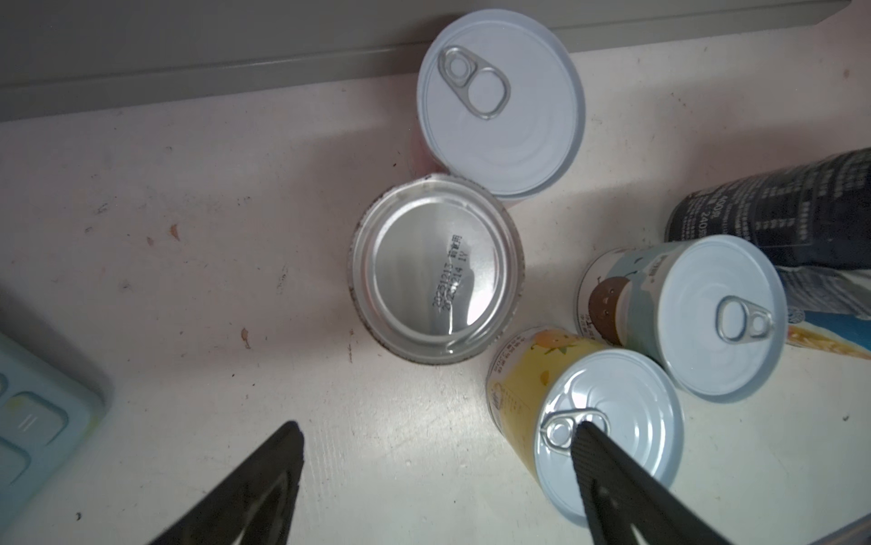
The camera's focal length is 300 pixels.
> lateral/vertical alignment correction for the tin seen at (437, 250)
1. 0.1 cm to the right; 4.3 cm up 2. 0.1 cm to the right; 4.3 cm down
1.
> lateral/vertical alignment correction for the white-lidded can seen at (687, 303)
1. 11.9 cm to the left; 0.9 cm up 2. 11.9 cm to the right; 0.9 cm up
2.
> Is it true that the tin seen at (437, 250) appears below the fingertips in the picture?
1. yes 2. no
2.
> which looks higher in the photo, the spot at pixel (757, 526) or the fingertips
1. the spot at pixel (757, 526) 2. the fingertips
2.
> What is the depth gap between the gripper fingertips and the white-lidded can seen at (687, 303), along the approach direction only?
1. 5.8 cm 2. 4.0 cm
1.
